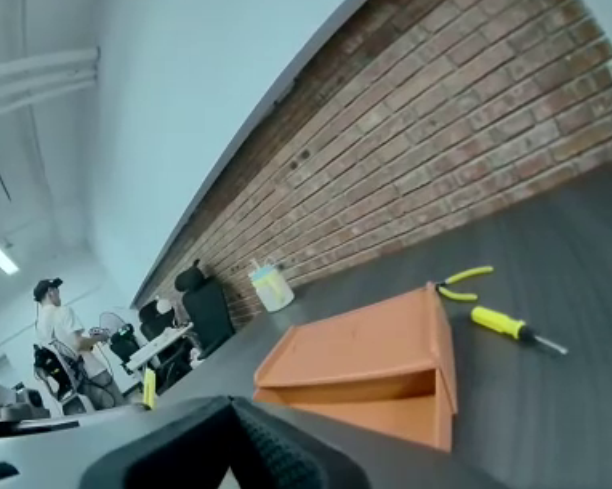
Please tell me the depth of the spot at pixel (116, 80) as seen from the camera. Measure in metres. 1.112 m
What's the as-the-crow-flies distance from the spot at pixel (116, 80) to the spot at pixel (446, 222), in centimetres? 189.9 cm
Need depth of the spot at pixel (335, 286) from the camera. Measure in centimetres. 78.0 cm
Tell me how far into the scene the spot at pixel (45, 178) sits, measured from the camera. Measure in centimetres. 169.0 cm
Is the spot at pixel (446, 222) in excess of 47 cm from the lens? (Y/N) Y
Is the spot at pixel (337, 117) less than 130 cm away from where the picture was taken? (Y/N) Y
